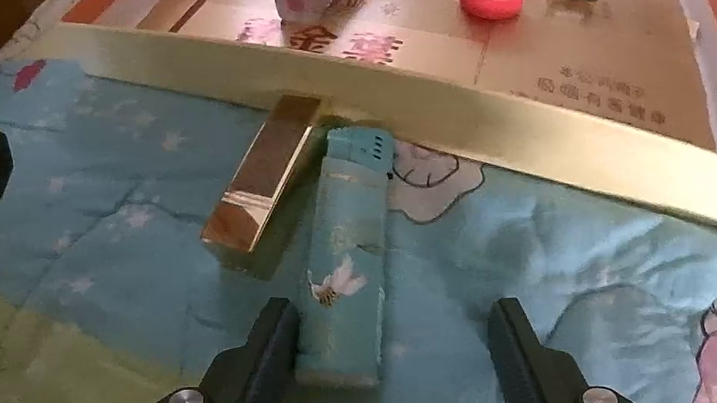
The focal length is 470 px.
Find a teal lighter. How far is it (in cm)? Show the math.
Pixel: (344, 282)
Endpoints: (309, 253), (383, 259)
Size in the image = √((383 − 309)² + (259 − 253)²) = 74 px
True size ≈ 2.0 cm
Distance = focal length × true size / size in the image = 470 × 2.0 / 74 = 12.7 cm
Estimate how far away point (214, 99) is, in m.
0.18
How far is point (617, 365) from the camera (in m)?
0.12
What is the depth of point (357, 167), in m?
0.14
